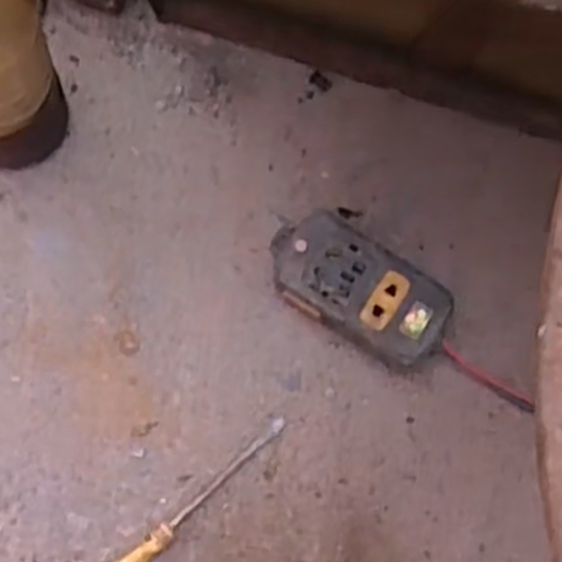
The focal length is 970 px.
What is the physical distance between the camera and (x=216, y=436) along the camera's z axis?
634 millimetres

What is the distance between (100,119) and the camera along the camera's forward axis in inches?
26.24

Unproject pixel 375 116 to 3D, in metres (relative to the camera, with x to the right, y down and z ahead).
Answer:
(0.066, -0.113, 0.678)

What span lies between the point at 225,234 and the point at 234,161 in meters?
0.050

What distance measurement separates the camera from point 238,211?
65.5 cm

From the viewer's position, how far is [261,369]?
2.108 ft

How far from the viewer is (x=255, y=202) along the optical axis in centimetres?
65.7

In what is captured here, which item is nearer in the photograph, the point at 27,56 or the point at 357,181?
the point at 27,56

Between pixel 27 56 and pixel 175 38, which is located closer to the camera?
pixel 27 56

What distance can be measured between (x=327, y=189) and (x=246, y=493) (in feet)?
0.693

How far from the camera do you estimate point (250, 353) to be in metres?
0.643

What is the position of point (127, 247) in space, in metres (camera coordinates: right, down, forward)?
(-0.101, -0.021, 0.650)

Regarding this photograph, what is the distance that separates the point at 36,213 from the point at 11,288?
0.052 m

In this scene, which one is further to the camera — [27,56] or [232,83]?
[232,83]

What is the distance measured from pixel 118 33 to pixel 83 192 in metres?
0.111

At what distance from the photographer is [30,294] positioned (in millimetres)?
643

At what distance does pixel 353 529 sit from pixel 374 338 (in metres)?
0.129

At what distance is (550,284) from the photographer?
327 millimetres

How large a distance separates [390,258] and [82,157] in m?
0.216

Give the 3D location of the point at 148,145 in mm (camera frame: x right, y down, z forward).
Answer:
(-88, -90, 664)

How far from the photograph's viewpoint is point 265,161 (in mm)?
664
